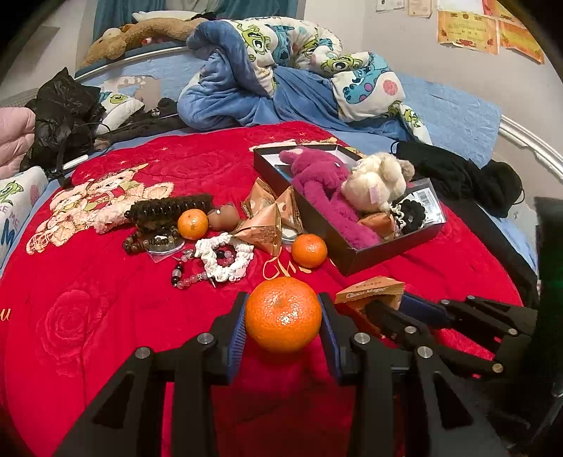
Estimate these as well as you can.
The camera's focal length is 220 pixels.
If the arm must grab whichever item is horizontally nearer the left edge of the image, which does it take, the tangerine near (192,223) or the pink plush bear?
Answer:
the tangerine
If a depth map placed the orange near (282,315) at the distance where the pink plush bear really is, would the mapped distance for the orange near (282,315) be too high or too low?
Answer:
too high
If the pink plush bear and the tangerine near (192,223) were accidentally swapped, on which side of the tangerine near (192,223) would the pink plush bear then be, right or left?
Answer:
left
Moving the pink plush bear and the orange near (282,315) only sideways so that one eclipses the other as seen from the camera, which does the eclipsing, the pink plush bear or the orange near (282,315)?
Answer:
the orange
